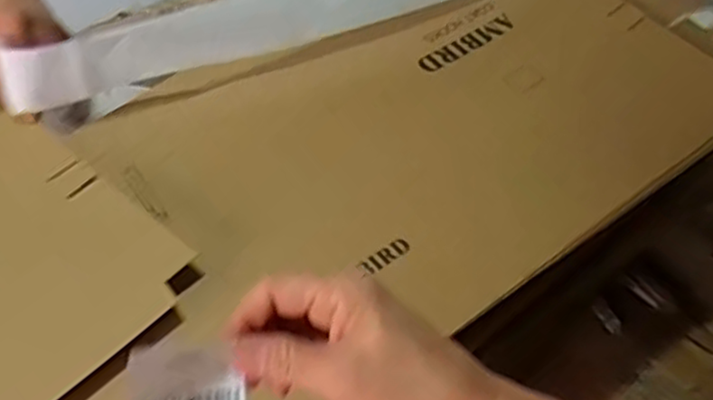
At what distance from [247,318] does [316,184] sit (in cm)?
30.5

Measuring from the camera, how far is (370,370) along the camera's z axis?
332 millimetres

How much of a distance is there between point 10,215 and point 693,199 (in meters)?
0.656

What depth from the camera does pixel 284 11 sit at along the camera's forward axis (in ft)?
2.199

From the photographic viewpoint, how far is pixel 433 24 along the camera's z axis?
2.409 ft

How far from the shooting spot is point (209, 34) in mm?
638

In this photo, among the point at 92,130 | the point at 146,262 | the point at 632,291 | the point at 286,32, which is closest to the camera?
the point at 146,262

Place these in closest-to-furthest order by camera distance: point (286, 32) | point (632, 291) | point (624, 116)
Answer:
point (286, 32) → point (624, 116) → point (632, 291)

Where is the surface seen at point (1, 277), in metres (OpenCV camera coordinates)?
(-0.264, 0.058, 0.530)

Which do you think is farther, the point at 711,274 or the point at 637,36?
the point at 711,274

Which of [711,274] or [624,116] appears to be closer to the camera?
[624,116]

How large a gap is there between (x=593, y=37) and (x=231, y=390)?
560mm

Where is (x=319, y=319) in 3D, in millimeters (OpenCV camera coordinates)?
(-18, 57, 350)

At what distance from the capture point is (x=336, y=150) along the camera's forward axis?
0.661 metres

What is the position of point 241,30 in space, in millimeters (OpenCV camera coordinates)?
(-106, -156, 657)

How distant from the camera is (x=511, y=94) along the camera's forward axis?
723mm

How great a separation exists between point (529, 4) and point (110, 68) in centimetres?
42.0

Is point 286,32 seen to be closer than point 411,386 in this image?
No

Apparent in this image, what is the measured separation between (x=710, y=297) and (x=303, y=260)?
52.3cm

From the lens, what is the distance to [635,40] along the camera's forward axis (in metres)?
0.733

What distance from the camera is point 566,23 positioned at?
74.1 centimetres

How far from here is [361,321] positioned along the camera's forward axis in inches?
13.19
